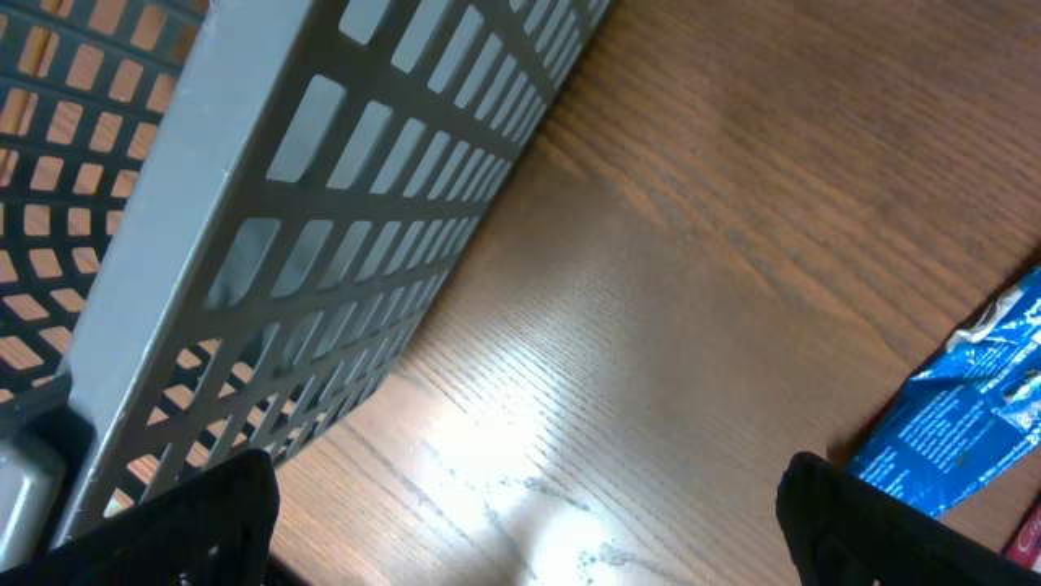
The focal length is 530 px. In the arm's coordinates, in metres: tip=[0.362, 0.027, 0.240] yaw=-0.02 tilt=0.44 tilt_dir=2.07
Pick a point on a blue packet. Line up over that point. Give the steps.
Blue packet: at (960, 428)
Spot straight below the gripper: (612, 319)
Gap right in the picture ~ 0.184 m
Gap up in the picture ~ -0.047 m
Picture right, in the arm's axes = (cos(yaw), sin(yaw)) = (cos(-0.02), sin(-0.02)) = (1.000, -0.020)
Picture up, in the arm's axes = (-sin(yaw), cos(yaw)) = (0.020, 1.000)
Move = gap right * picture right + gap up * picture up = 0.184 * (1.000, -0.020) + (-0.047) * (0.020, 1.000) = (0.183, -0.051) m
Target = tip + move = (0.362, 0.027) + (0.183, -0.051) = (0.545, -0.024) m
Length of the move = sqrt(0.183**2 + (-0.051)**2) = 0.190 m
Lined up to begin with (within 0.02 m)? 0.190 >= 0.02, so no
